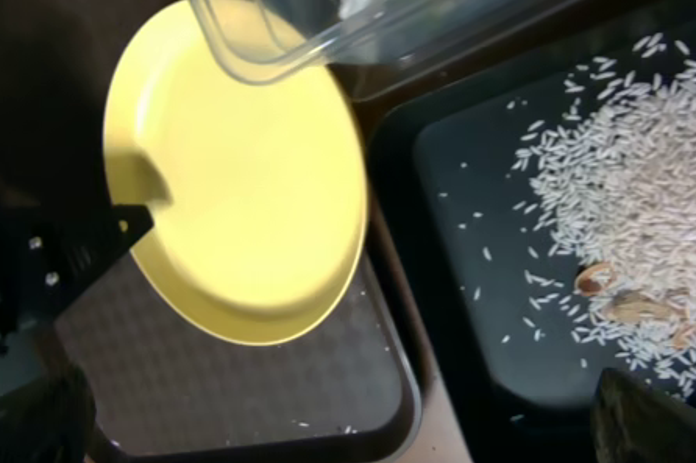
Query: remaining TCP advance to the black tray at <445, 142>? Roughly is fine.
Result: ~164 millimeters.
Query: What direction, left or right, puts the gripper in line with the black tray at <445, 142>?
Result: Right.
